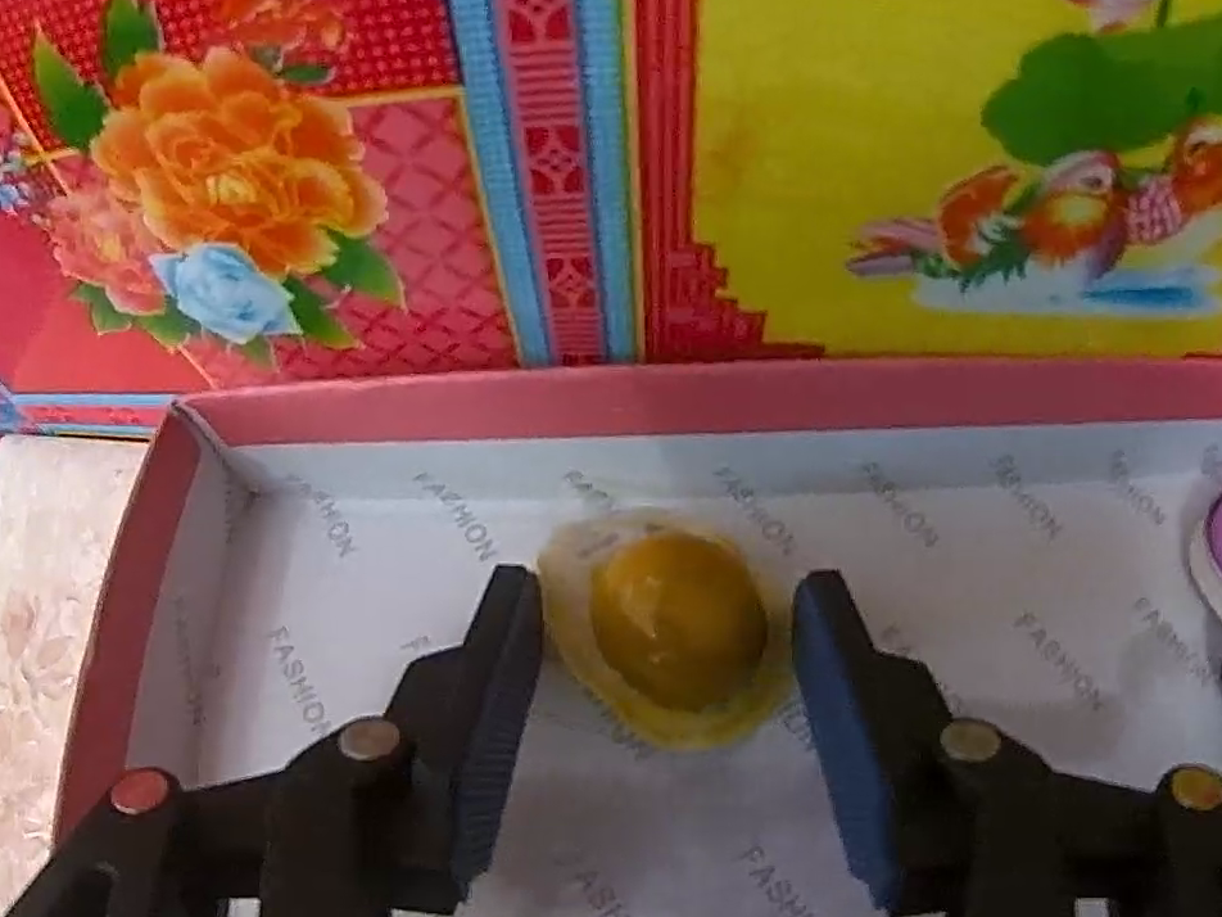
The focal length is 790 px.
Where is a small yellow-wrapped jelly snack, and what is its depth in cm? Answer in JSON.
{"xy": [654, 609], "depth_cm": 11.3}
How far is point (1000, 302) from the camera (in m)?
0.111
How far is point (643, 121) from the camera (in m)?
0.087
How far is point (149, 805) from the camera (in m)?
0.061
